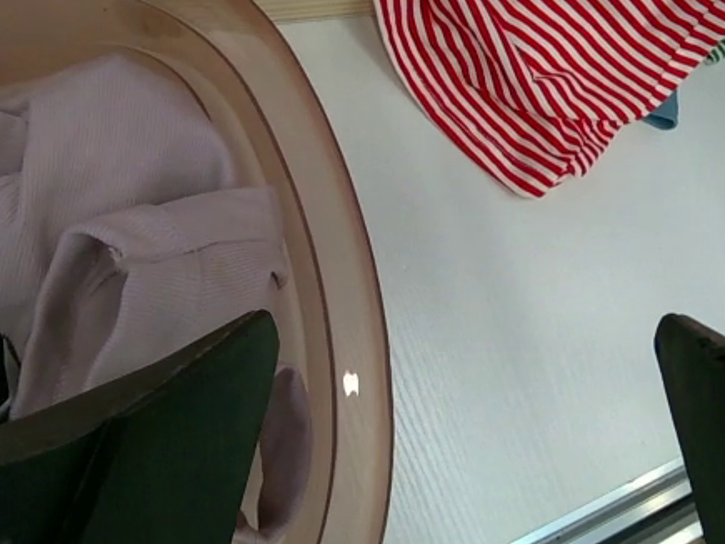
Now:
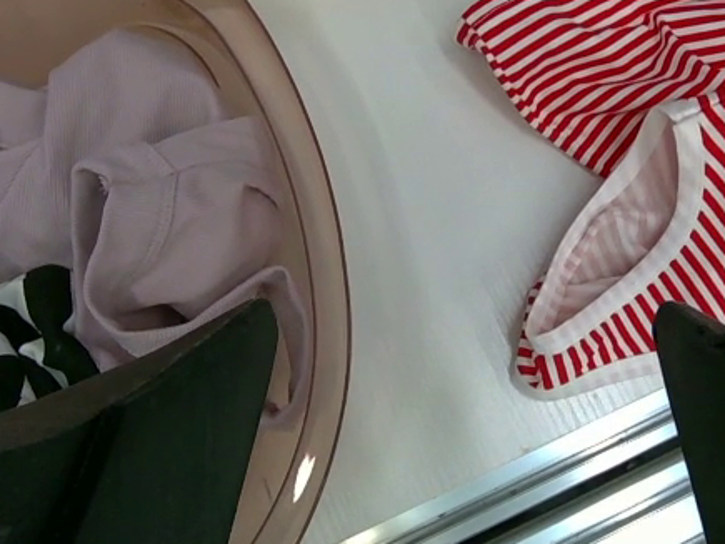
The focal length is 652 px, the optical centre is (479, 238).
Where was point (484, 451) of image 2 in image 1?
out of view
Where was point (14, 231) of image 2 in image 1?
out of view
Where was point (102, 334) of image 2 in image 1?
hidden
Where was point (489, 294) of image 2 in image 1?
[457, 389]
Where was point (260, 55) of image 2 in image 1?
[302, 127]
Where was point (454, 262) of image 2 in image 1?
[425, 353]
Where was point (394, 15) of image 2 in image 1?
[389, 82]
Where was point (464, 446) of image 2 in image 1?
out of view
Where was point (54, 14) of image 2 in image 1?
[32, 18]
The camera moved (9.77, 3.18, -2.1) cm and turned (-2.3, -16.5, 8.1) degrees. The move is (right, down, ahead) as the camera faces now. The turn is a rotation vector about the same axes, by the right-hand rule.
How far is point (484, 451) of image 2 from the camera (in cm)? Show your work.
In image 1: out of view, so can't triangulate
Depth ≈ 36.1 cm
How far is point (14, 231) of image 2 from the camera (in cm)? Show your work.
In image 1: out of view, so can't triangulate
Depth ≈ 28.6 cm
